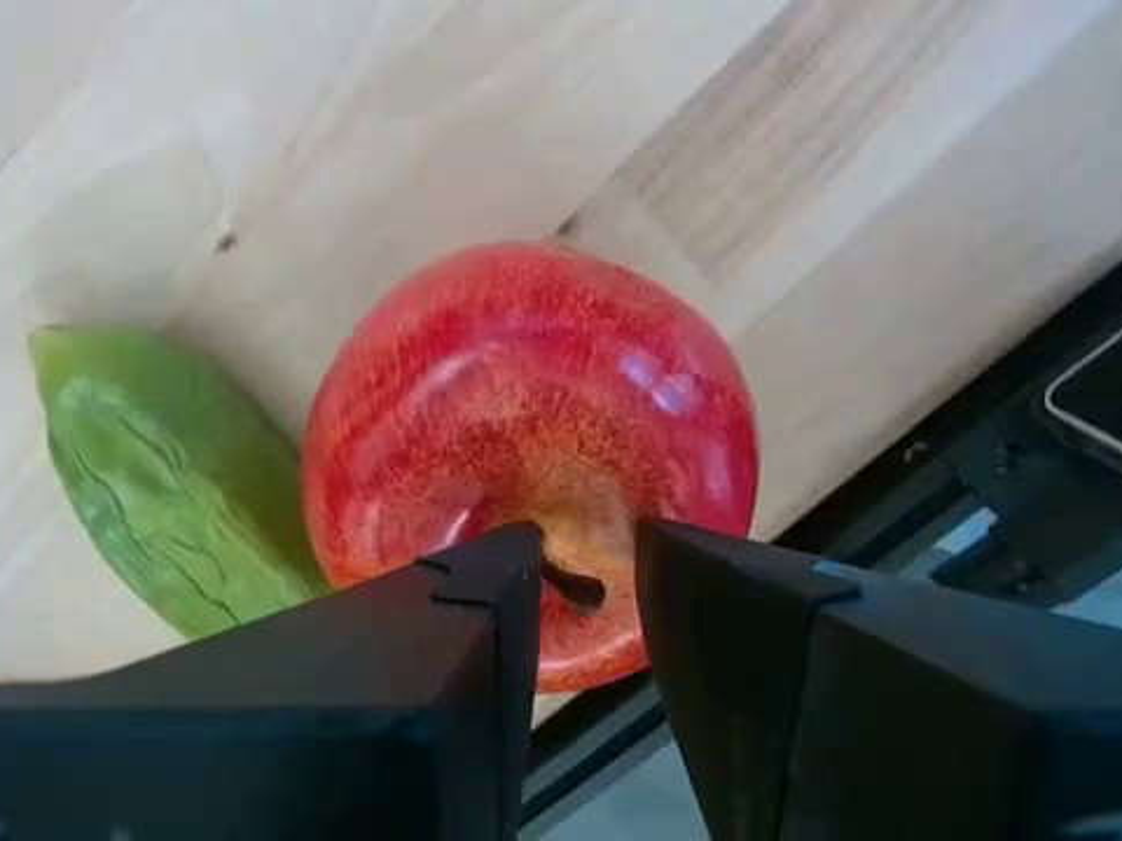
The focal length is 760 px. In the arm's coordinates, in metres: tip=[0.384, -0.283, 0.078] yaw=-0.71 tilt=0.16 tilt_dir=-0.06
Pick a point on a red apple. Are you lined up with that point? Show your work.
Red apple: pixel (527, 445)
Where the gripper would land: (578, 558)
Gap right in the image ~ -0.007 m
Gap up in the image ~ 0.015 m
Image right, in the arm's axes = (cos(yaw), sin(yaw)) = (cos(-0.71), sin(-0.71)) = (0.758, -0.652)
Image up, in the arm's axes = (-sin(yaw), cos(yaw)) = (0.652, 0.758)
Move = gap right * image right + gap up * image up = -0.007 * (0.758, -0.652) + 0.015 * (0.652, 0.758) = (0.004, 0.016) m
New position = tip + move = (0.384, -0.283) + (0.004, 0.016) = (0.388, -0.267) m
Length of the move = sqrt(0.004**2 + 0.016**2) = 0.016 m
Lined up (within 0.02 m)? 0.016 < 0.02, so yes
